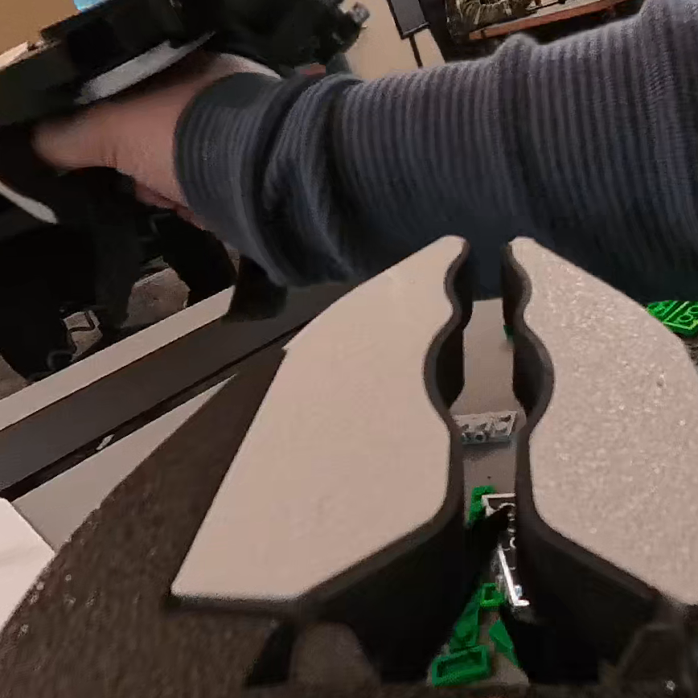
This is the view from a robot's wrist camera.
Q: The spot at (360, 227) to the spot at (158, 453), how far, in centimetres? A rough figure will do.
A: 13cm
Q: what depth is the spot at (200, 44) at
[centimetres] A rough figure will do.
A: 22cm
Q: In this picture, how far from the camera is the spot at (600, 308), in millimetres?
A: 99mm
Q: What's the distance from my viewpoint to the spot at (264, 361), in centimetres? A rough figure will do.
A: 10cm
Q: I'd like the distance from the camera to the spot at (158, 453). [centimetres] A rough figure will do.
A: 9cm
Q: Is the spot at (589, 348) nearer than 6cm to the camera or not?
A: No
